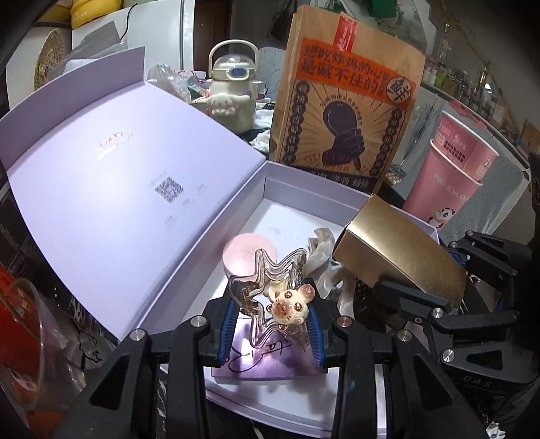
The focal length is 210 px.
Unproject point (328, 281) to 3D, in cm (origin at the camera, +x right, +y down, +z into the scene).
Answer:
(4.8, 4.3, 15.9)

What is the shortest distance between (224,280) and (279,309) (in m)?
0.113

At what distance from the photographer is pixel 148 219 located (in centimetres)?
13.5

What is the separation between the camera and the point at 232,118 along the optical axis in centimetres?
33.6

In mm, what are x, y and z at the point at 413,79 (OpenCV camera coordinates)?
(157, -163, 140)

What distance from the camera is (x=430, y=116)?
0.939m

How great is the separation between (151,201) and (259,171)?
0.385ft

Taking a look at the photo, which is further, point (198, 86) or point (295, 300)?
point (198, 86)

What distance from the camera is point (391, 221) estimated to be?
4.82 inches

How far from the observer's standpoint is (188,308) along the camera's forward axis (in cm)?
16.4

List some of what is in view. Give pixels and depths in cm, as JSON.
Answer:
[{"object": "open lavender box", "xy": [303, 192], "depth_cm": 23.8}, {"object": "brown paper bag", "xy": [344, 111], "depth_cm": 18.6}, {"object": "cream kettle", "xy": [231, 98], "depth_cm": 30.2}, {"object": "purple card", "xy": [270, 361], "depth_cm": 13.2}, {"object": "gold box", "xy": [398, 253], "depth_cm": 10.9}, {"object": "pink round case", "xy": [248, 253], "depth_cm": 18.5}]

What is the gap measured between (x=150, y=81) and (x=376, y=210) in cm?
33.8

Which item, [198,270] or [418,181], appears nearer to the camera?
[198,270]

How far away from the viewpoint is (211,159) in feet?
0.613

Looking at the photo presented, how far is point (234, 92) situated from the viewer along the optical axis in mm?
302

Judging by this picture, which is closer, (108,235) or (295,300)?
(295,300)

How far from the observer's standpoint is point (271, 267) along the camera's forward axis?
0.112 m

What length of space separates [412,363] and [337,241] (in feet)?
0.311
